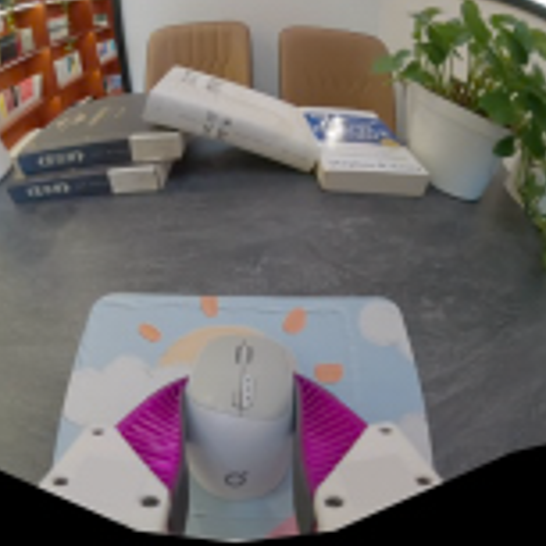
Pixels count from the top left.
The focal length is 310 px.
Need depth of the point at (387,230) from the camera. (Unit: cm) 31.4 cm, roughly.
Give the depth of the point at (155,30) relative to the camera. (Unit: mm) Looks like 856 mm.
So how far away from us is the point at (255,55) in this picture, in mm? It's 1077 mm away.
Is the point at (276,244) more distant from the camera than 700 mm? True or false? False
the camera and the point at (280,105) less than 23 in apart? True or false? True
